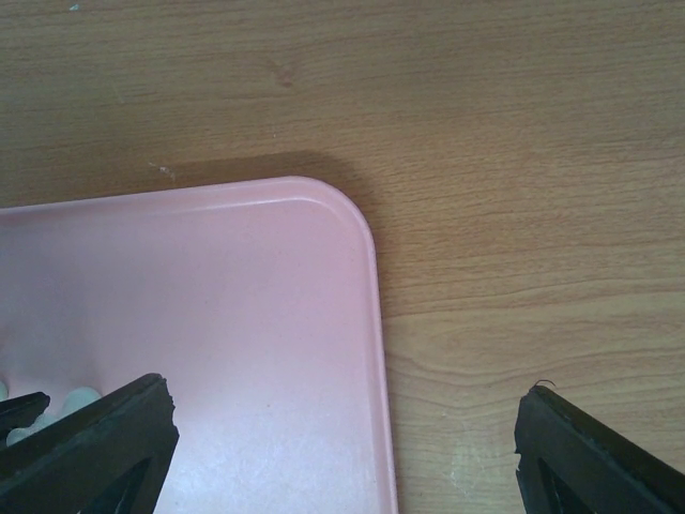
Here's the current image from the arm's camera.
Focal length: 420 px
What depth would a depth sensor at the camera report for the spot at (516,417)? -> 189 mm
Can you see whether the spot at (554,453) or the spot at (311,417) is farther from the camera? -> the spot at (311,417)
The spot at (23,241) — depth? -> 201 mm
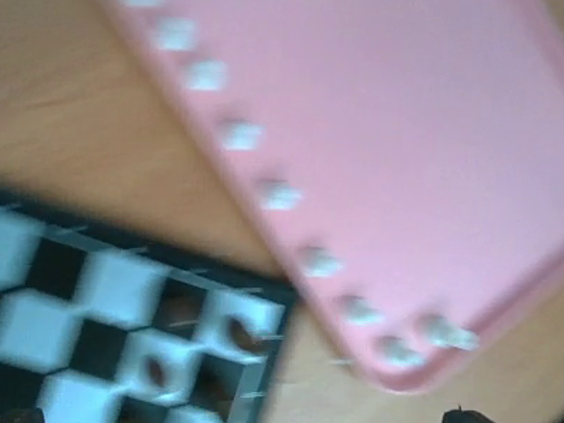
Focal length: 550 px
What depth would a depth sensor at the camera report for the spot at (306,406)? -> 310 mm
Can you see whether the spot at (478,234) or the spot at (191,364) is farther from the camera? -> the spot at (478,234)
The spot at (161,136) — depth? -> 296 mm
